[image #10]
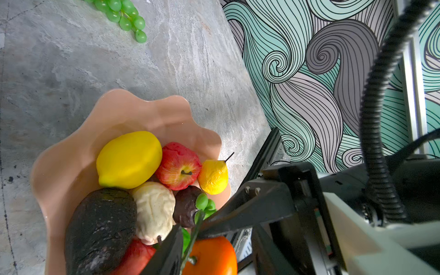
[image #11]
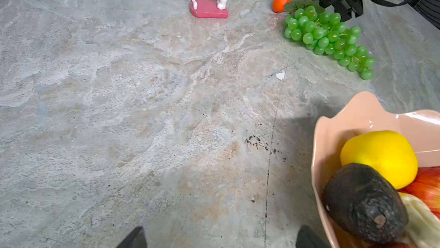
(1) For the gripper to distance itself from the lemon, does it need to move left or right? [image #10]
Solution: Right
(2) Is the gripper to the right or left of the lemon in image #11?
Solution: Left
